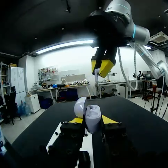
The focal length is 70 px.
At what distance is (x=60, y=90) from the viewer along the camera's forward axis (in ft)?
9.27

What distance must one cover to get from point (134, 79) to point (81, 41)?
2671mm

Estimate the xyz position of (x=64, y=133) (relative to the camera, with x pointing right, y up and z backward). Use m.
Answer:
(-0.023, -0.053, -0.066)

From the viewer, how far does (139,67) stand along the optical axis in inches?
112.36

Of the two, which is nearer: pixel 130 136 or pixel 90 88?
pixel 130 136

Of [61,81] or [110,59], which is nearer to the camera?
[110,59]

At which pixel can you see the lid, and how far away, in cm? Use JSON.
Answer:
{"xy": [79, 106], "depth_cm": 10.0}

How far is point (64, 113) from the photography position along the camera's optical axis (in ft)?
1.51

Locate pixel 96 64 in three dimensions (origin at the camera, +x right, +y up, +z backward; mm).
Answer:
(28, 45, -169)

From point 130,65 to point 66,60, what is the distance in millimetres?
2993

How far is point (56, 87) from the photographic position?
2640 mm

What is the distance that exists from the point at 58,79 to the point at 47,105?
1.18 meters

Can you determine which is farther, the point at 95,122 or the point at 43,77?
the point at 43,77

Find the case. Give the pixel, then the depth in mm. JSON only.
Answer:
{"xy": [93, 118], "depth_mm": 92}

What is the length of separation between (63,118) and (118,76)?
3.02 m

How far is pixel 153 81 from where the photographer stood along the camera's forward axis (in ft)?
2.35

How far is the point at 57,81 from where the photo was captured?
3.17 meters

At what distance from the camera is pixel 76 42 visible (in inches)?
102.36

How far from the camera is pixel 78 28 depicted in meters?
2.49
